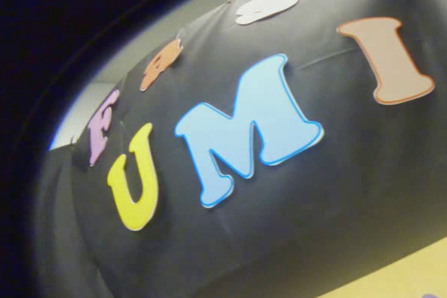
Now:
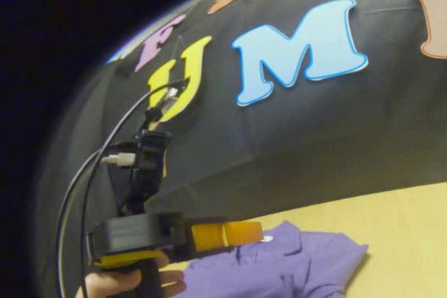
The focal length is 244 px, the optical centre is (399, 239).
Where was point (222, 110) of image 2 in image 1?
[191, 214]
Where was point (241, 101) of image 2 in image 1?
[206, 202]
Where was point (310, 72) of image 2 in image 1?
[265, 156]
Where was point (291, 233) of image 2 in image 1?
out of view
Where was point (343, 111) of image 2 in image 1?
[314, 193]
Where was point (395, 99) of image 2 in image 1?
[363, 166]
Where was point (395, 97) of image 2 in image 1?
[362, 164]
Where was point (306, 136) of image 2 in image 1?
[286, 228]
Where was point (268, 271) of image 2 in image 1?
out of view
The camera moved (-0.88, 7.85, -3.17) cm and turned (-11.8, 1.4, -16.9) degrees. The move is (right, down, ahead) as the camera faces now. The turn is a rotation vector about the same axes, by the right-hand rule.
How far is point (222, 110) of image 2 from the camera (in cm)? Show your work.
Same point in image 1: (191, 214)
Lens distortion: too large to triangulate
Depth by eye ≈ 43.3 cm
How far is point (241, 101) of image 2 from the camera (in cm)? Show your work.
Same point in image 1: (206, 202)
Lens distortion: too large to triangulate
Depth by eye ≈ 43.0 cm
